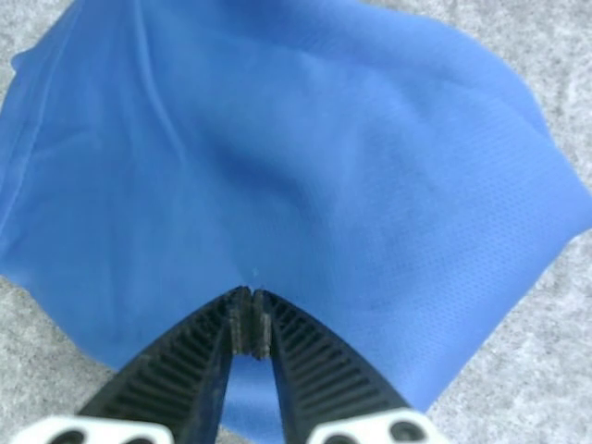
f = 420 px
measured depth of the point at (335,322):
13.5 centimeters
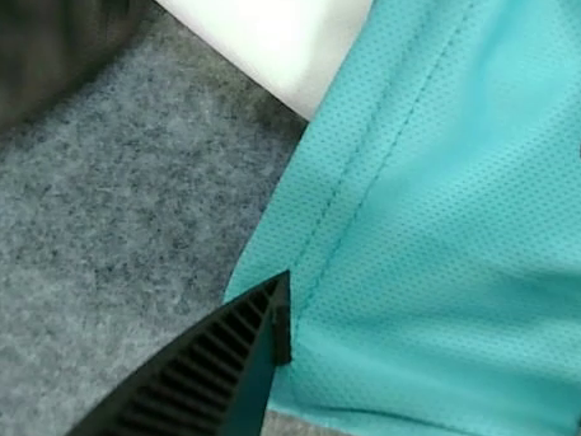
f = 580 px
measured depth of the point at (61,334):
14.2 centimeters
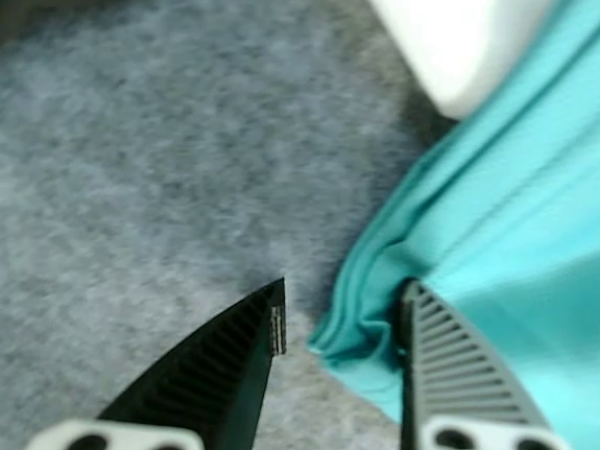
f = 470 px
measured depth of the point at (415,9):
9.2 centimeters
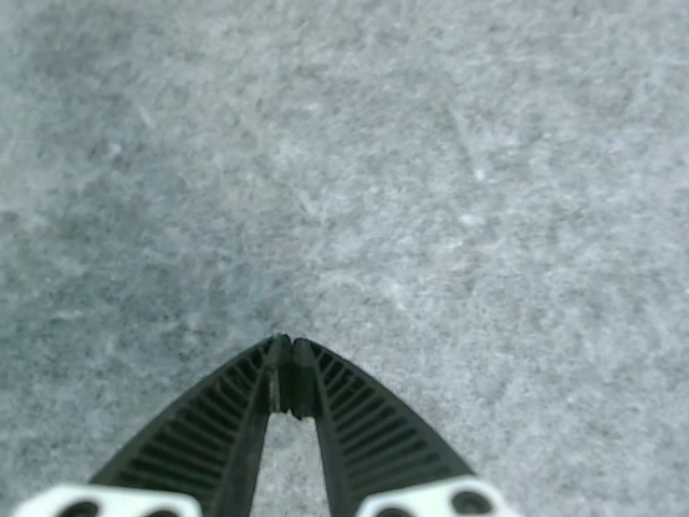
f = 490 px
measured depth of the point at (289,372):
11.8 centimeters
